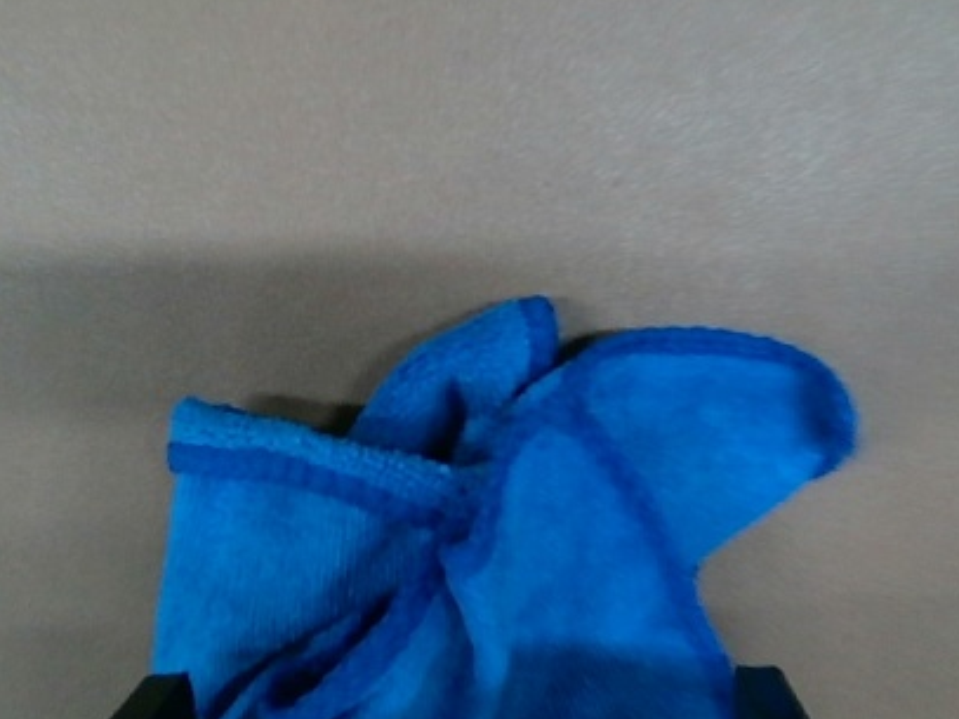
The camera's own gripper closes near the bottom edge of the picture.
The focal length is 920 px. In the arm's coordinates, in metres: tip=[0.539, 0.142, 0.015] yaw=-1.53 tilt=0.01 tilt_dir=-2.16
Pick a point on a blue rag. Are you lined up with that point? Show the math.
Blue rag: at (434, 623)
Spot straight below the gripper: (466, 687)
Error right in the picture ≈ -0.004 m
Error up in the picture ≈ 0.018 m
Picture right, in the arm's axes = (cos(yaw), sin(yaw)) = (cos(-1.53), sin(-1.53)) = (0.041, -0.999)
Picture up, in the arm's axes = (-sin(yaw), cos(yaw)) = (0.999, 0.041)
Move = error right × picture right + error up × picture up = -0.004 × (0.041, -0.999) + 0.018 × (0.999, 0.041) = (0.018, 0.005) m
Goal = tip + move = (0.539, 0.142) + (0.018, 0.005) = (0.557, 0.147) m
Length of the move = √(0.018² + 0.005²) = 0.019 m
Lined up (within 0.02 m)? 0.019 < 0.02, so yes
